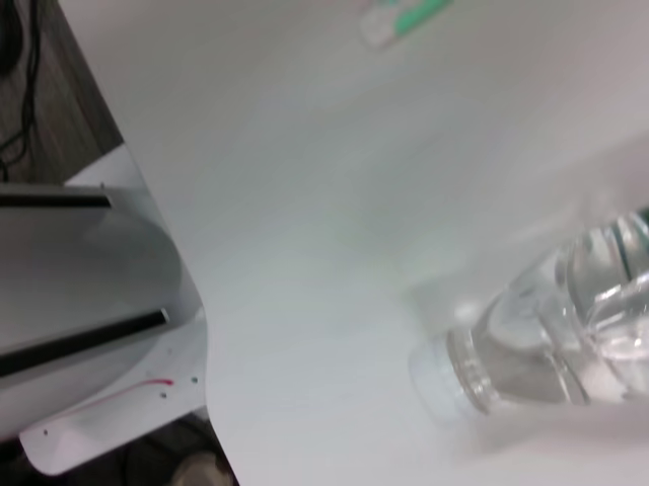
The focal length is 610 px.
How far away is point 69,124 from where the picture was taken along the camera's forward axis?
126.1 centimetres

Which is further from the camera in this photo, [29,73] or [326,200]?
[29,73]

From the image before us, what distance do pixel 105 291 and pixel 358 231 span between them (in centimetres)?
47.0

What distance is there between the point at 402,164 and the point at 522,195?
52 millimetres

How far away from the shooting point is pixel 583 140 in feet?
0.800

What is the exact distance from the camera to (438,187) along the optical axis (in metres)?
0.262

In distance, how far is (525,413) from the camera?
10.21 inches

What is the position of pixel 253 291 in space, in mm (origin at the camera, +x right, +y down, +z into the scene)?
(-37, 22, 291)

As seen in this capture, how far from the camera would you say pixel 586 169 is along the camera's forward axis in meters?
0.244

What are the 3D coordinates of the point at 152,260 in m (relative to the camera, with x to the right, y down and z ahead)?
(-0.214, 0.020, 0.739)

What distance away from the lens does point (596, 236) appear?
23.8cm

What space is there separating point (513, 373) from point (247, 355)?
0.122 m

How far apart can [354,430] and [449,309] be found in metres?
0.072

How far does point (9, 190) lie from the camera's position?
643 mm

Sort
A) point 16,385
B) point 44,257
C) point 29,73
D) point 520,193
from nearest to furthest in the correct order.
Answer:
point 520,193
point 16,385
point 44,257
point 29,73

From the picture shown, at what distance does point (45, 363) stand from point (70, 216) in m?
0.184

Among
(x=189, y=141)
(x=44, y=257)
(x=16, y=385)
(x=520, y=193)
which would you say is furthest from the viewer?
(x=44, y=257)

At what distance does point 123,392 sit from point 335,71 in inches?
30.42

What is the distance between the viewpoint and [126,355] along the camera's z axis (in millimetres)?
696

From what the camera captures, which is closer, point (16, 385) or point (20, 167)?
point (16, 385)

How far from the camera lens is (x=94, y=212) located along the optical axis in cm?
71.8

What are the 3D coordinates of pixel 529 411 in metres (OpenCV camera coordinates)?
(0.083, 0.070, 0.259)

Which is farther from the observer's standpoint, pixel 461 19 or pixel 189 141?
pixel 189 141
